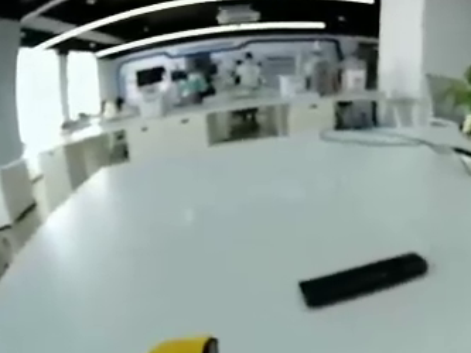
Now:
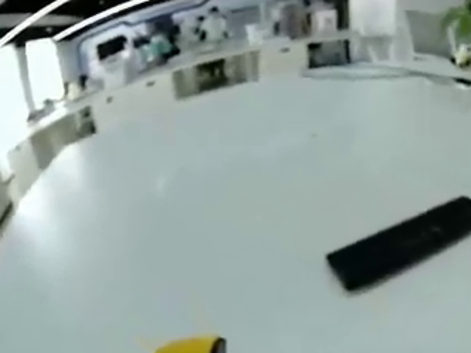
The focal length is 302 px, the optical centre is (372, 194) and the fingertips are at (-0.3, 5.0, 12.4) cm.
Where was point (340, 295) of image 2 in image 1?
[304, 311]
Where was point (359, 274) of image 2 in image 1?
[321, 298]
